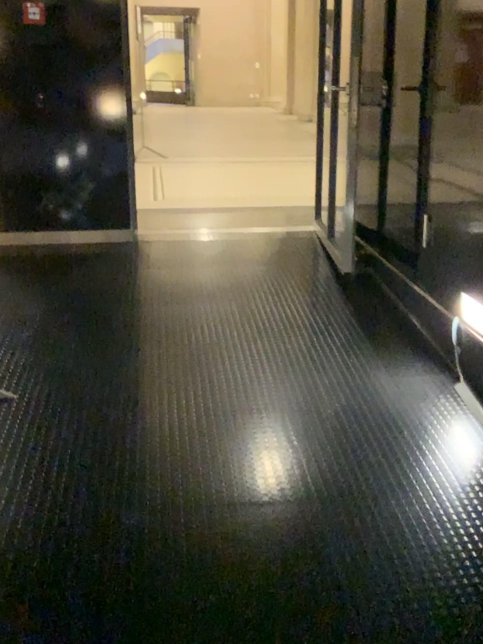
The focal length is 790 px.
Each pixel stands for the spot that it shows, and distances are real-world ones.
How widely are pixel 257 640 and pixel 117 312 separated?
2.40 m

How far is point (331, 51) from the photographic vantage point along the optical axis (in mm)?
4114

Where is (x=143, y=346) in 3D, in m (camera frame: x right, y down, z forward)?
(-0.46, 0.11, 3.75)

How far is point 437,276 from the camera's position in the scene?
3786mm

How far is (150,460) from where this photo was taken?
9.22ft

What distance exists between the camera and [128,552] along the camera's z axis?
235 cm

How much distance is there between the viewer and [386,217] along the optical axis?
14.0ft

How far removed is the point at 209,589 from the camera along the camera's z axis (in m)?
2.20

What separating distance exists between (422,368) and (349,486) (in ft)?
3.52

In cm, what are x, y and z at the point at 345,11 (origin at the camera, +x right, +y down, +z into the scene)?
(55, -164, 402)

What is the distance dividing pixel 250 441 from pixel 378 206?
1869mm

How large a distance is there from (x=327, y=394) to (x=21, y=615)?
156 centimetres

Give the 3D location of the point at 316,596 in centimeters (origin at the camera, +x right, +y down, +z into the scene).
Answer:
(20, 74, 218)

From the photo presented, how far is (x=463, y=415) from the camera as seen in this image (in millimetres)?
3092

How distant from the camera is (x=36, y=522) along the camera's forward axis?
2.49m

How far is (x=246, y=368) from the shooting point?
11.5 ft

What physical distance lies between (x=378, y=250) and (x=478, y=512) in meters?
2.04
